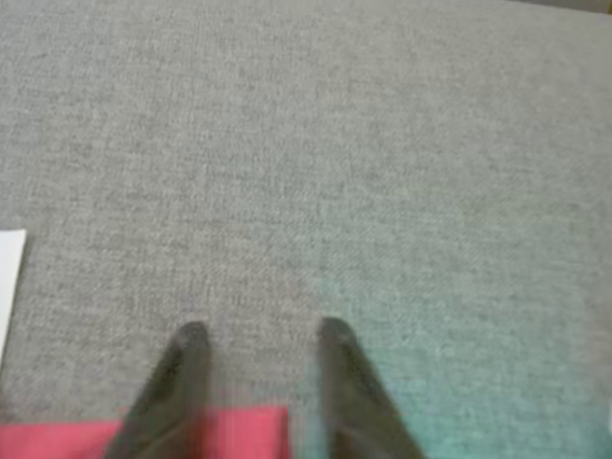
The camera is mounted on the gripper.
Depth estimate for the spot at (x=242, y=149), please. Measure in cm. Digits only. Answer: 13.0
What distance separates the spot at (x=307, y=15) from the camera, in cm? Digits only. Answer: 16.8
Which is the more faraway one, the spot at (x=89, y=434) or the spot at (x=505, y=321)? Answer: spot at (x=505, y=321)
Is the spot at (x=344, y=332) or is the spot at (x=351, y=280) the farther one from the camera? Answer: spot at (x=351, y=280)
